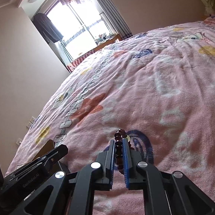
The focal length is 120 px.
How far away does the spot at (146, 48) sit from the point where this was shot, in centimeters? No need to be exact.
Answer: 61 centimeters
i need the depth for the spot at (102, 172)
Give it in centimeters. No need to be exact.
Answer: 7 centimeters
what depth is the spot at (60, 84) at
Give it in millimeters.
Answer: 1942 millimeters
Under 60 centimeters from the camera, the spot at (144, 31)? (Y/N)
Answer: N
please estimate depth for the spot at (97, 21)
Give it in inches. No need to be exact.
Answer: 81 inches
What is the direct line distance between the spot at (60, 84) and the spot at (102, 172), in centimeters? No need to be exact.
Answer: 210 centimeters
